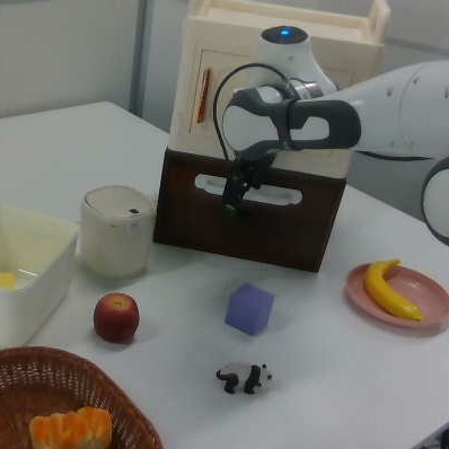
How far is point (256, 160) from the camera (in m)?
1.168
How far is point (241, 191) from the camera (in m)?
1.218
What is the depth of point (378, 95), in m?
0.804
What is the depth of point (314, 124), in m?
0.863
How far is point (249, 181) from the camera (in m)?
1.212
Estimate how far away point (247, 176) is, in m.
1.196
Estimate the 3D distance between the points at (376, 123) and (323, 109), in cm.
6.9
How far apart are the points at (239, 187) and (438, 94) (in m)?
0.473
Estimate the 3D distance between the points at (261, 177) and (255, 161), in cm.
12.4
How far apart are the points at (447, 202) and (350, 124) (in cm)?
19.6
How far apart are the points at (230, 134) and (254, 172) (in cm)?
22.3
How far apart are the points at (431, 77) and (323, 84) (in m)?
0.258
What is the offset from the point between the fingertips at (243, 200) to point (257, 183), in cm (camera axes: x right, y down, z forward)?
3.0, -3.3, 1.2
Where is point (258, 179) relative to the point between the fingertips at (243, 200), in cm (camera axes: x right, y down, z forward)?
3.1, -3.9, 0.5
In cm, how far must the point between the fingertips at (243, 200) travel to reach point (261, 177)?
5.4
